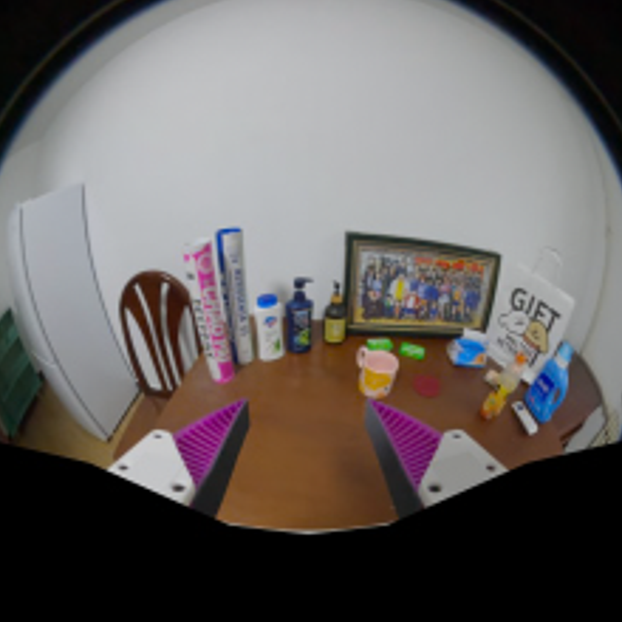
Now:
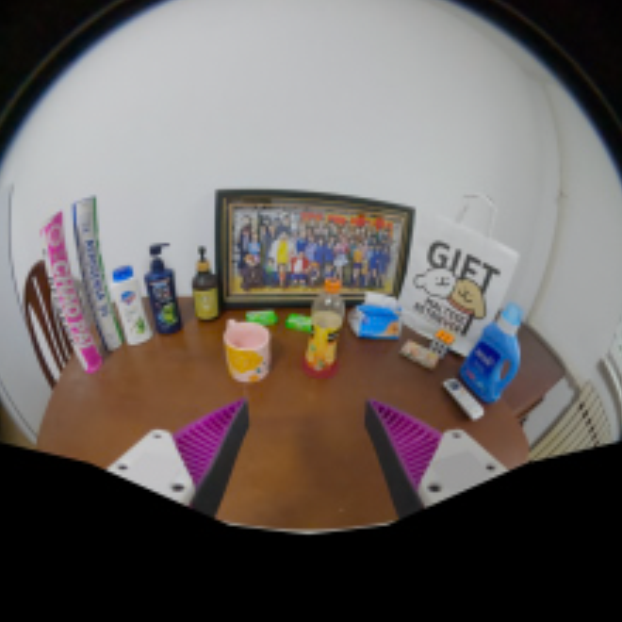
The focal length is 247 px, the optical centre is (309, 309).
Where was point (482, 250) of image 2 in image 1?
[549, 296]
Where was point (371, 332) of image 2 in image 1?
[464, 361]
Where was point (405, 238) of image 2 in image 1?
[492, 281]
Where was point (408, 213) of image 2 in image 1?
[496, 259]
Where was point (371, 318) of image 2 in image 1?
[465, 349]
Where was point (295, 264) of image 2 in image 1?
[408, 300]
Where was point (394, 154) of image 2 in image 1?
[485, 204]
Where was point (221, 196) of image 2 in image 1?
[352, 239]
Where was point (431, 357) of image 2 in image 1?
[505, 383]
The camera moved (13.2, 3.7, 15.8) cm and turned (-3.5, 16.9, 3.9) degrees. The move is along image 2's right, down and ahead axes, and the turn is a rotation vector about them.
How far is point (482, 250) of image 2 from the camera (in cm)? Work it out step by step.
Match in image 1: (549, 296)
Lens distortion: too large to triangulate
Estimated depth ~ 51.5 cm
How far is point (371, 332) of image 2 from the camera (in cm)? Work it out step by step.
Match in image 1: (464, 361)
Lens distortion: too large to triangulate
Estimated depth ~ 67.3 cm
